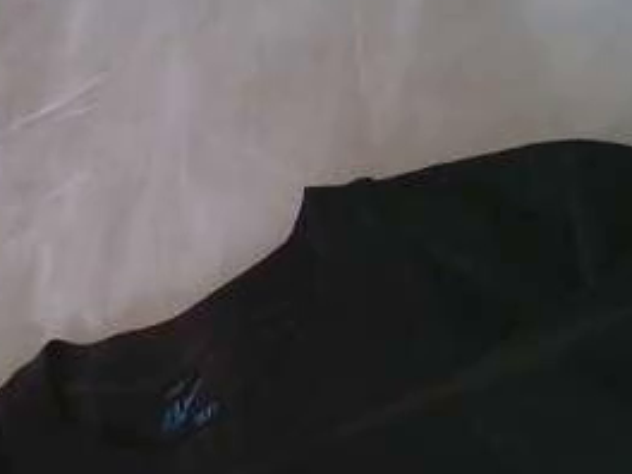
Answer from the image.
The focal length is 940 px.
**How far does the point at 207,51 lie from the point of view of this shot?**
55.2 cm

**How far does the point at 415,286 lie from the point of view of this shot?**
35.0 cm

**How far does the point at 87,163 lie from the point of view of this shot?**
56.1 cm

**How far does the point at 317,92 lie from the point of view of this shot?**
46.0 cm

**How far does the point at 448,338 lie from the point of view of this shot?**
33.1 cm

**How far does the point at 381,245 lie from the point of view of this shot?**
36.6 cm

